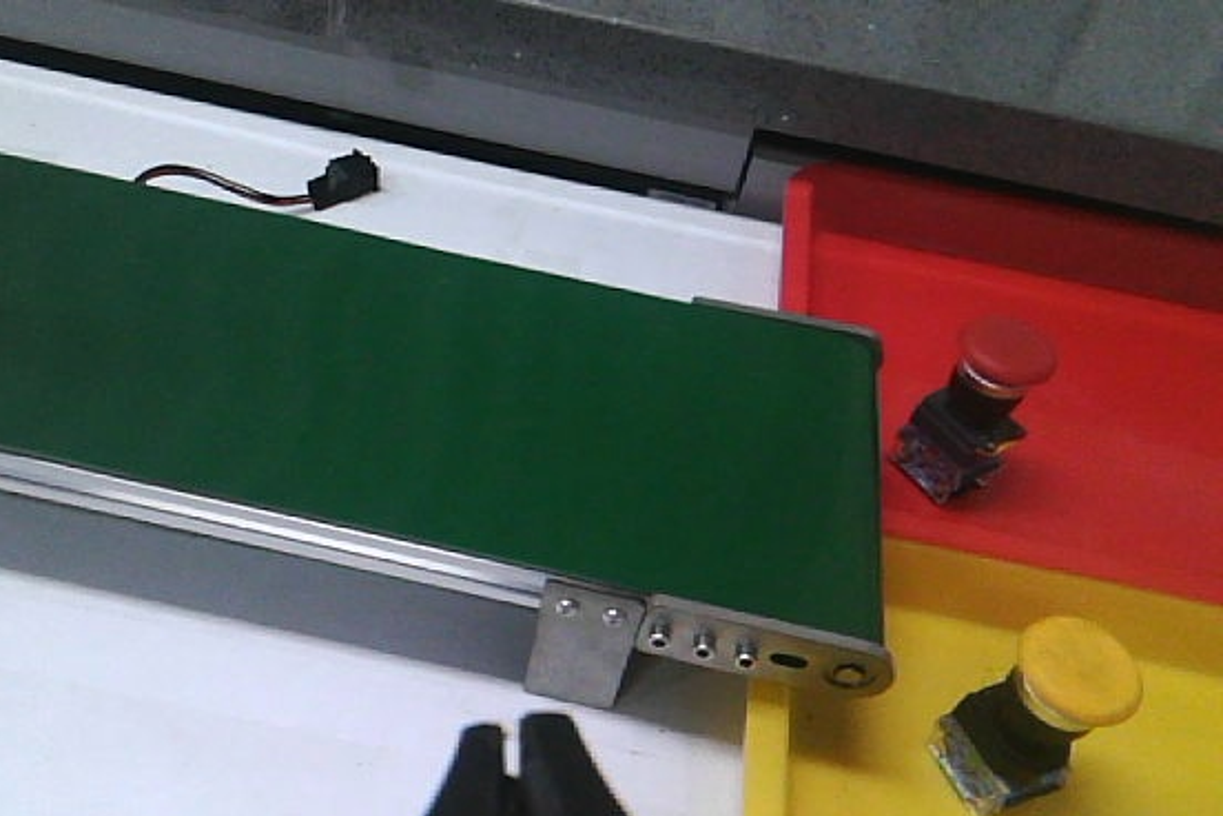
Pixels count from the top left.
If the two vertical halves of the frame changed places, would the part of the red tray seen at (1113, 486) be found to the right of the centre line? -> No
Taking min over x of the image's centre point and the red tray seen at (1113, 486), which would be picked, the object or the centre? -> The centre
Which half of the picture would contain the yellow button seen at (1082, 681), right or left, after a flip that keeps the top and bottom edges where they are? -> Left
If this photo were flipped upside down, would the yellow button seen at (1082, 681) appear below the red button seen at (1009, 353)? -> No
